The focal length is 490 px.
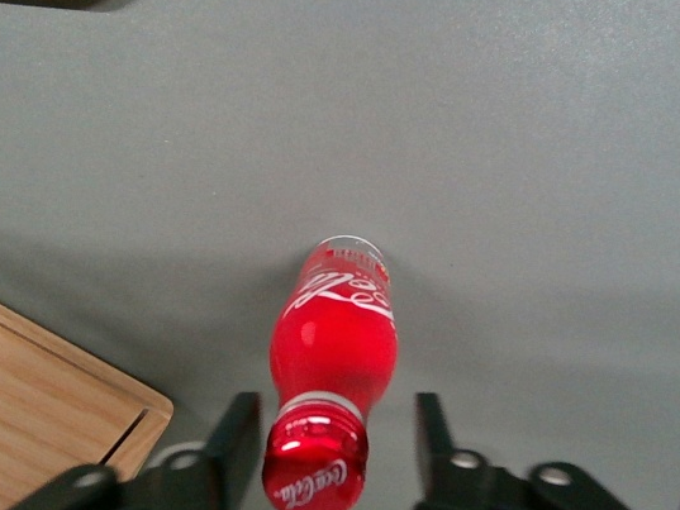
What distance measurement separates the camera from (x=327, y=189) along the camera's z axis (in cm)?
29.3

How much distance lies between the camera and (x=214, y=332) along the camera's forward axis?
31.7 centimetres

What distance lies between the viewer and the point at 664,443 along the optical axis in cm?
32.6

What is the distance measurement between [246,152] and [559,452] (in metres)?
0.289

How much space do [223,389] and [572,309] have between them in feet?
0.765

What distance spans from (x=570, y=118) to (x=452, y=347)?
0.157 metres

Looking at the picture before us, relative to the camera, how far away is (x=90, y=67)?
281mm

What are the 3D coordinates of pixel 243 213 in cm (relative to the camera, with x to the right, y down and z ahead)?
(-5.8, -2.5, 29.8)

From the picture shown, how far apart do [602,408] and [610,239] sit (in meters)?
0.117

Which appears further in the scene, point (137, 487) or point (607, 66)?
point (607, 66)

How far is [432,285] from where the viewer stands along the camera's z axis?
0.999 feet

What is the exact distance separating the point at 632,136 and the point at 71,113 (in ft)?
1.079

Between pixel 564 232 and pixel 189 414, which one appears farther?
pixel 189 414

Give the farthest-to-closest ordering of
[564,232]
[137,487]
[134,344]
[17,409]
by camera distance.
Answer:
[134,344] → [564,232] → [17,409] → [137,487]

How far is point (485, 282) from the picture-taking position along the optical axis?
11.93 inches

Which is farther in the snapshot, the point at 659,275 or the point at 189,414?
the point at 189,414

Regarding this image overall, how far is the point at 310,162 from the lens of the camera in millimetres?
289

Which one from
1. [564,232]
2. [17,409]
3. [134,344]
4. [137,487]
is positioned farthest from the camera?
[134,344]

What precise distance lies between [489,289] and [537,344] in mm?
51

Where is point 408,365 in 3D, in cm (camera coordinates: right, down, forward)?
(4.5, 7.2, 31.8)

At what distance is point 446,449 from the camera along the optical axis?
0.111 metres

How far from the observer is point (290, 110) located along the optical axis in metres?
0.282

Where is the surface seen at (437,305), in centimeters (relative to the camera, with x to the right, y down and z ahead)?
(6.2, 3.2, 30.8)
